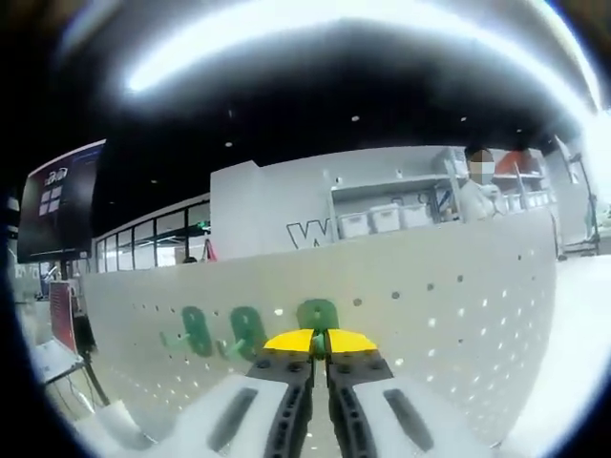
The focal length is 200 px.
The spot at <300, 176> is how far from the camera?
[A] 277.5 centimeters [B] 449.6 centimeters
A
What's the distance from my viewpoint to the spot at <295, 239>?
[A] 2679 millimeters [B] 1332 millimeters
A
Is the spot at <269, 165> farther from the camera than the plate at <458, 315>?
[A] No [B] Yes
B
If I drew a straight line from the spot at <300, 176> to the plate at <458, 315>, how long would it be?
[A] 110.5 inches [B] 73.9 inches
A
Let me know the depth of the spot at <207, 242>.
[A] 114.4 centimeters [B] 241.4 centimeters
B
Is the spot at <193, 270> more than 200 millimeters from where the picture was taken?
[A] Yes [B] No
B
